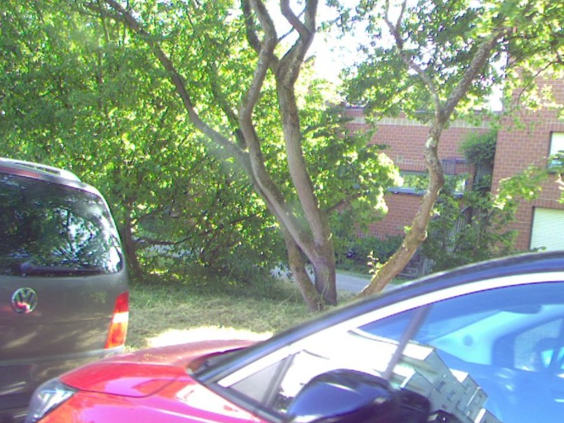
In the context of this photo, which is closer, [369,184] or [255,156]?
[255,156]

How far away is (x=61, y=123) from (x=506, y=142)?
1468 cm

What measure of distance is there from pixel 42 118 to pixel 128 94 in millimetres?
1267

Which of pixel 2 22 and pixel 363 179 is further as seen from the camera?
pixel 2 22

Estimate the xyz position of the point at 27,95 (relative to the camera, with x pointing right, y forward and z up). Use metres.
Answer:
(-3.31, 9.14, 1.47)

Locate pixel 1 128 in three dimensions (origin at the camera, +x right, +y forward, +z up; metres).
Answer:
(-3.49, 8.79, 1.01)

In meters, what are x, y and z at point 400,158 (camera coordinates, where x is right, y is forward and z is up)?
(4.52, 23.97, 1.94)

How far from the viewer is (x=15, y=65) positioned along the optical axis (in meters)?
8.86

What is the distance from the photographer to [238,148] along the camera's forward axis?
9442 mm

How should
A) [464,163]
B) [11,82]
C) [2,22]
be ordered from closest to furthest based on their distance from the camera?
[11,82] → [2,22] → [464,163]

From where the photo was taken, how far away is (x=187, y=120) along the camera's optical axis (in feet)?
31.9

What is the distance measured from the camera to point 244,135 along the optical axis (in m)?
9.81

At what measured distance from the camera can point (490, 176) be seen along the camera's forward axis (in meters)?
21.0

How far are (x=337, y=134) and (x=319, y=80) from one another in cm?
527

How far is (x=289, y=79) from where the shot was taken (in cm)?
843

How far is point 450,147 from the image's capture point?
22835 millimetres

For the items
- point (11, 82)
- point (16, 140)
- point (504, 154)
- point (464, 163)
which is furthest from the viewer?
point (464, 163)

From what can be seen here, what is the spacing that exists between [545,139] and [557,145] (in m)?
0.38

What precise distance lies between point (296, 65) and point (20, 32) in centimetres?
485

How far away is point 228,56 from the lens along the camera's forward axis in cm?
949

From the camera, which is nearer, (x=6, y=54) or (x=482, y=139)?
(x=6, y=54)

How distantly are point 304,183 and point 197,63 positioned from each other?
7.51 feet

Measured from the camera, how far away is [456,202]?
1078cm
